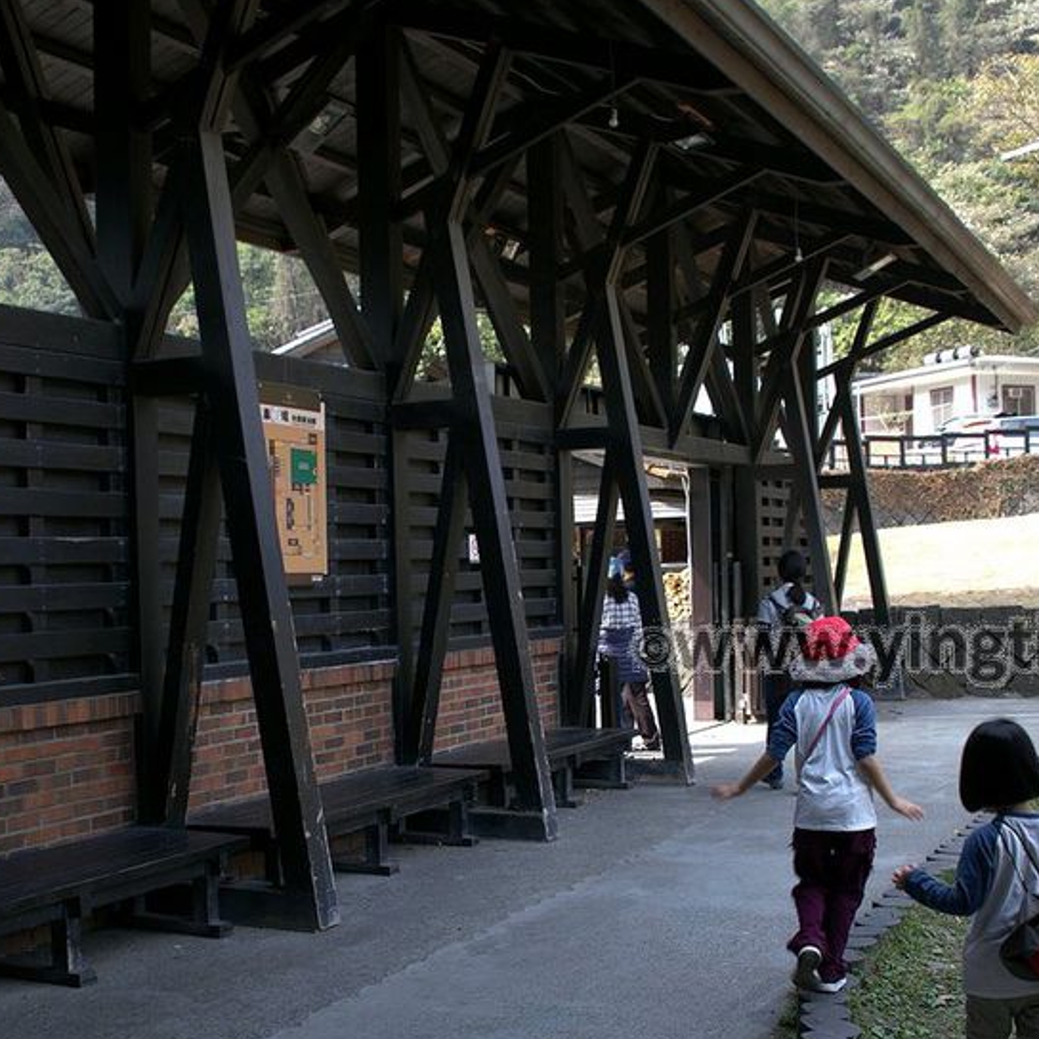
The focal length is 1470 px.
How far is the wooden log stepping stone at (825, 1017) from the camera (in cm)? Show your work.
Opposite edges: (799, 1014), (851, 1016)
Physical size: about 18.4 cm
Size in pixels = sqrt((851 - 799)^2 + (1016 - 1014)^2) = 52 px
Depth = focal length * physical size / size in pixels = 1470 * 18.4 / 52 = 520.2 cm
